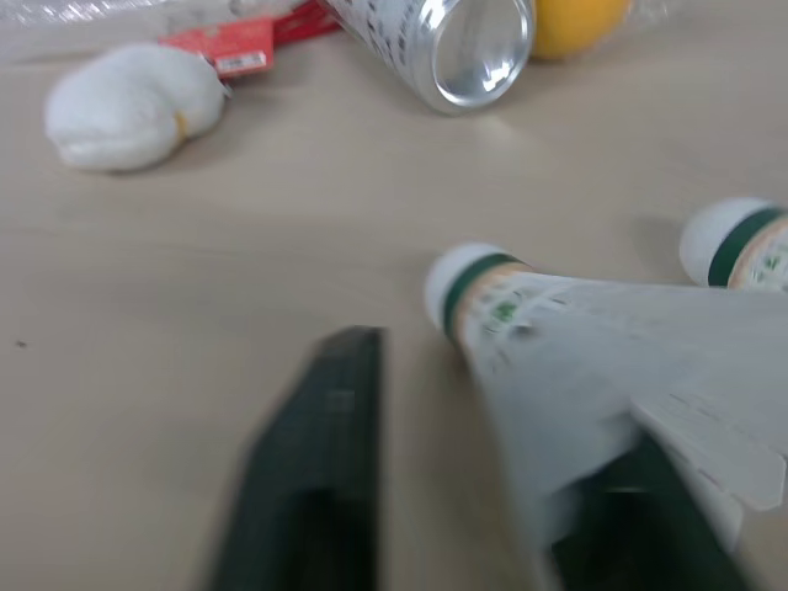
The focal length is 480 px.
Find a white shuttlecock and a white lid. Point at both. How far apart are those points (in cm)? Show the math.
White shuttlecock: pixel (121, 111), depth ~ 18.8 cm
White lid: pixel (707, 230), depth ~ 12.4 cm
Gap in the image plane ~ 19.8 cm
Depth gap = 18.8 - 12.4 = 6.4 cm
Total distance = sqrt(gap in the image plane**2 + depth gap**2) = sqrt(19.8**2 + 6.4**2) = 20.8 cm
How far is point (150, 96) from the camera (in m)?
0.20
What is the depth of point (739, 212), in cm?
12.0
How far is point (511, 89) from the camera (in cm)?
22.8
